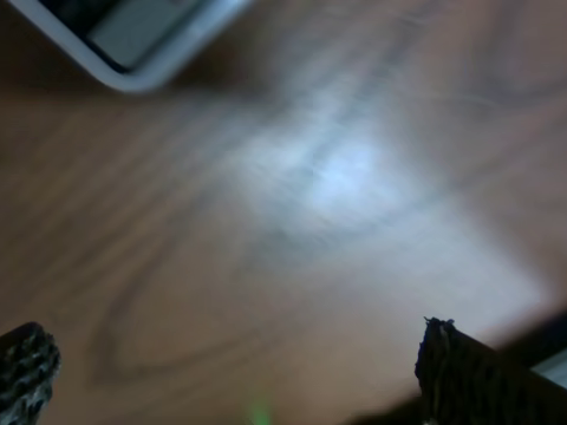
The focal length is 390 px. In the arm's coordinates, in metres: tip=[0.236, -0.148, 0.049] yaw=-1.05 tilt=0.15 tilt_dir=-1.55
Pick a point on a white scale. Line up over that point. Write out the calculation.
White scale: pixel (131, 39)
Going straight down, the gripper lands at: (216, 217)
Offset right in the picture ≈ -0.021 m
Offset up in the picture ≈ 0.066 m
Picture right, in the arm's axes = (cos(yaw), sin(yaw)) = (cos(-1.05), sin(-1.05)) = (0.498, -0.867)
Picture up, in the arm's axes = (-sin(yaw), cos(yaw)) = (0.867, 0.498)
Move = offset right × picture right + offset up × picture up = -0.021 × (0.498, -0.867) + 0.066 × (0.867, 0.498) = (0.047, 0.051) m
Target = tip + move = (0.236, -0.148) + (0.047, 0.051) = (0.283, -0.097) m
Distance to move = √(0.047² + 0.051²) = 0.069 m
Lined up already (within 0.02 m)? 0.069 ≥ 0.02, so no
